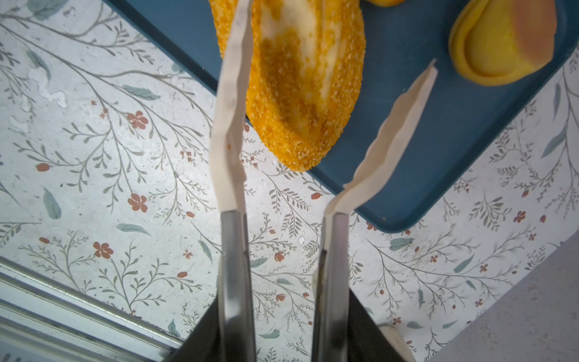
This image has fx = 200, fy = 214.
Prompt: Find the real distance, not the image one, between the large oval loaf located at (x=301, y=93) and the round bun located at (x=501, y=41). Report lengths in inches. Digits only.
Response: 5.3

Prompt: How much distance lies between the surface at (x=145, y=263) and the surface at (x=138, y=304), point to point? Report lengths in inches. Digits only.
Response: 2.1

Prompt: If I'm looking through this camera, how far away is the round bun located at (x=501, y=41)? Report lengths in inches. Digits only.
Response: 5.1

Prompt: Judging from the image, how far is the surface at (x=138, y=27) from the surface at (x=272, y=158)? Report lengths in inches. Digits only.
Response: 5.4

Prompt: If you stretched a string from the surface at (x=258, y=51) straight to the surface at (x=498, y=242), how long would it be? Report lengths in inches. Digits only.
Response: 14.8

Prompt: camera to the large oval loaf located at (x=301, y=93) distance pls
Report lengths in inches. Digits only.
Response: 4.7

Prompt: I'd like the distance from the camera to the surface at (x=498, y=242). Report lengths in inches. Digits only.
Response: 10.9

